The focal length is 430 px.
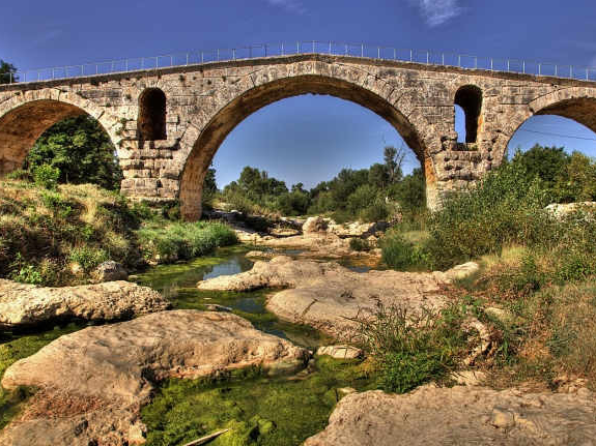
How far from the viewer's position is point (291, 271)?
25.9ft

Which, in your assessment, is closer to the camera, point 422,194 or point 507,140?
point 507,140

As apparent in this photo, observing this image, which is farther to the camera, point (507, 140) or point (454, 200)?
point (507, 140)

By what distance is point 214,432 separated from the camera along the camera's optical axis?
290cm

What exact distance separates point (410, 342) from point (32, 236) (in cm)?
693

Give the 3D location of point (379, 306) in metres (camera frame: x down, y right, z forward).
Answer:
(0.92, 0.90, 4.64)

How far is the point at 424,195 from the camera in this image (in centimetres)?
1690

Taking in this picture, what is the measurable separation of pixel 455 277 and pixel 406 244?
158 inches

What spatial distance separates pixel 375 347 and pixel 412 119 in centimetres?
1108

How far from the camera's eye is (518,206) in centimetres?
720

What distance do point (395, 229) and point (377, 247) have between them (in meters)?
0.79

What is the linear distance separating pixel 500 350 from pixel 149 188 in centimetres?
1308

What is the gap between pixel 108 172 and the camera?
22529mm

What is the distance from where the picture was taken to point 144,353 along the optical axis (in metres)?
3.73

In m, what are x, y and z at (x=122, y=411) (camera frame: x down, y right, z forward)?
(1.27, -1.18, 2.98)

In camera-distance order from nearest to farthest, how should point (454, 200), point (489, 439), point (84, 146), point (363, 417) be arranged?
point (489, 439), point (363, 417), point (454, 200), point (84, 146)

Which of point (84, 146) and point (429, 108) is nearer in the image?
point (429, 108)

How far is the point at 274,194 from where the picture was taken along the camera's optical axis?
183 feet

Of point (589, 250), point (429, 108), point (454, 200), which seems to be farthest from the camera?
point (429, 108)

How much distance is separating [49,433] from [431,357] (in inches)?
106

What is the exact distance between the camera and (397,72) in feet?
44.5

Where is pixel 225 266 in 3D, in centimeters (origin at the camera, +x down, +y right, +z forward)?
(104, -172, 1036)

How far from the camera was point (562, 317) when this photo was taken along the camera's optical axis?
3671 mm
